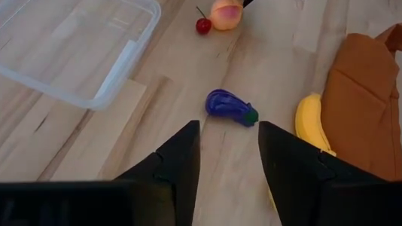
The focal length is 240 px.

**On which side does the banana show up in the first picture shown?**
right

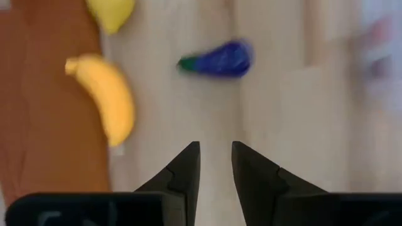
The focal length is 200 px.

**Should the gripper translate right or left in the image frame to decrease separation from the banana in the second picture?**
left

